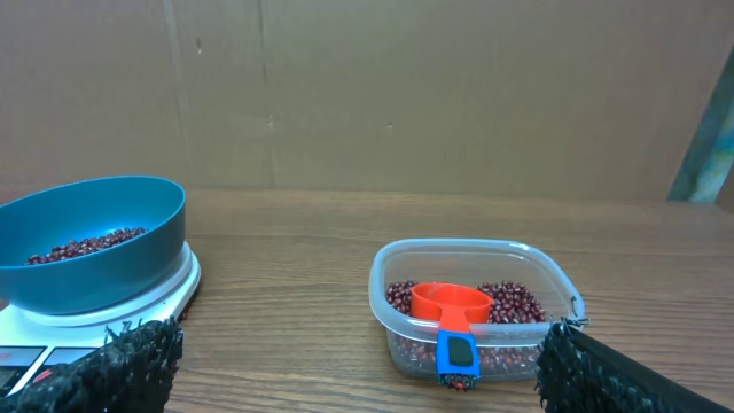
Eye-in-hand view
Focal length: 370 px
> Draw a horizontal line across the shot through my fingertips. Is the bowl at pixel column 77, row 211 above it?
yes
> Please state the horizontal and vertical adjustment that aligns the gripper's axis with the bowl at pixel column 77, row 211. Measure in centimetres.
left: 30.4 centimetres / down: 9.7 centimetres
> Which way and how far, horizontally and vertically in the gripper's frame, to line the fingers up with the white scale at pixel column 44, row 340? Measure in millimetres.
left: 262 millimetres / down: 154 millimetres
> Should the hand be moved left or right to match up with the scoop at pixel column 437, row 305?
right
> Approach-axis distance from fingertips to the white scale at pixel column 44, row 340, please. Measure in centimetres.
approx. 15.4 centimetres
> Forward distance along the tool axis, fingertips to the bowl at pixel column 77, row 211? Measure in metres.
approx. 0.277 metres
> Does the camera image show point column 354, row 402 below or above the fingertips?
below
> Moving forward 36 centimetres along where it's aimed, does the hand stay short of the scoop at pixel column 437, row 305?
no
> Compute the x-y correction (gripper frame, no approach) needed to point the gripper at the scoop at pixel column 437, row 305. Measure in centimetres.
right: 5.3 centimetres / down: 11.1 centimetres
